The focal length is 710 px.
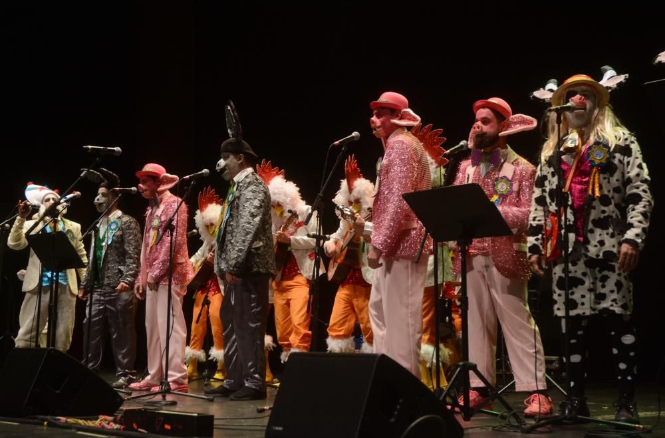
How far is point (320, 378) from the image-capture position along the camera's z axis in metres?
2.94

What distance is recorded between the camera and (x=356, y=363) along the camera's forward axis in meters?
2.87

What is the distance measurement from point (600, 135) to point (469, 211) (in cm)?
101

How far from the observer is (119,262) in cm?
712

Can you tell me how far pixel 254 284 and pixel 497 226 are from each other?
2393 mm

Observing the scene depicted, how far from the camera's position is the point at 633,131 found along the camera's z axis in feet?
20.7

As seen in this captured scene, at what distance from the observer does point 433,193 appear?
3.70 meters

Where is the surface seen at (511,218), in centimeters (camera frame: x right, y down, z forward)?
(110, 0, 437)

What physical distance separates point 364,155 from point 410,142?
3338mm

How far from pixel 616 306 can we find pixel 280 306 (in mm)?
4007

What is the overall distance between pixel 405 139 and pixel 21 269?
7.39 m

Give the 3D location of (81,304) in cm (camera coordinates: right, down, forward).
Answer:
(-353, 121, 996)

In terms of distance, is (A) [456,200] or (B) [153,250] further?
(B) [153,250]

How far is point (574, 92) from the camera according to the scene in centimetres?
424

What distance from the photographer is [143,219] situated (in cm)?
927

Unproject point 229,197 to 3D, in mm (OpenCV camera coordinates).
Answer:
(-835, -177, 5719)

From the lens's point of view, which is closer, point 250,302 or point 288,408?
point 288,408

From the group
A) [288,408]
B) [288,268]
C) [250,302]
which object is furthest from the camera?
[288,268]

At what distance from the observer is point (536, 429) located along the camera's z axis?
3.74m

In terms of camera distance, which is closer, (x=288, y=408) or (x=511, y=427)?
(x=288, y=408)

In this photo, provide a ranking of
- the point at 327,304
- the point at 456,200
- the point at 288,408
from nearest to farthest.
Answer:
the point at 288,408 → the point at 456,200 → the point at 327,304

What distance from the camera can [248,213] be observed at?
18.1 ft

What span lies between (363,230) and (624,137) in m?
2.08
